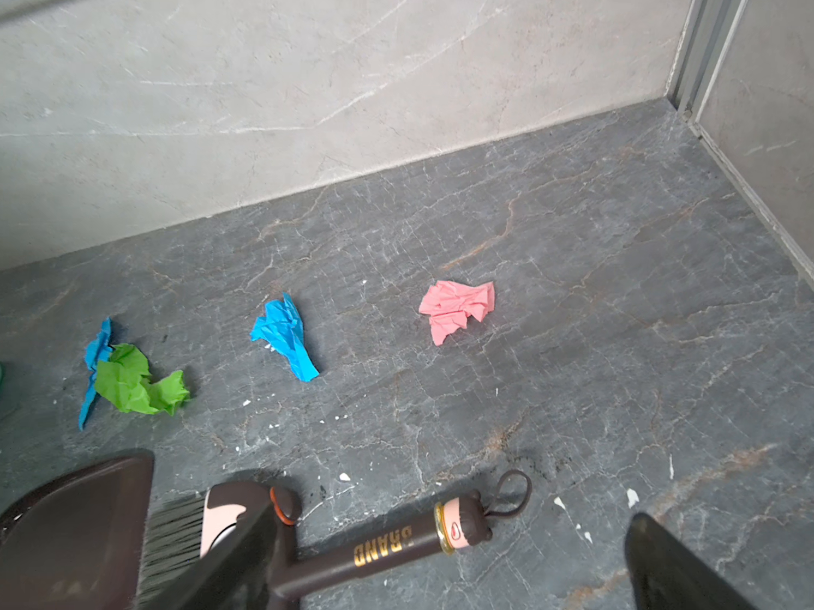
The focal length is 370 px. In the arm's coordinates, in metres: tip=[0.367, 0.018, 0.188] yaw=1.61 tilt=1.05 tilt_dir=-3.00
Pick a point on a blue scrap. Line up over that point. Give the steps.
Blue scrap: pixel (279, 328)
Going straight down, the gripper lands at: (495, 554)
Gap right in the picture: about -0.188 m
Gap up in the picture: about 0.174 m
Picture right, in the arm's axes = (cos(yaw), sin(yaw)) = (cos(1.61), sin(1.61)) = (-0.039, 0.999)
Picture up, in the arm's axes = (-sin(yaw), cos(yaw)) = (-0.999, -0.039)
Move = gap right * picture right + gap up * picture up = -0.188 * (-0.039, 0.999) + 0.174 * (-0.999, -0.039) = (-0.166, -0.195) m
Goal = tip + move = (0.367, 0.018) + (-0.166, -0.195) = (0.201, -0.177) m
Length of the move = sqrt((-0.166)^2 + (-0.195)^2) = 0.256 m
Already lined up (within 0.02 m)? 0.256 >= 0.02, so no
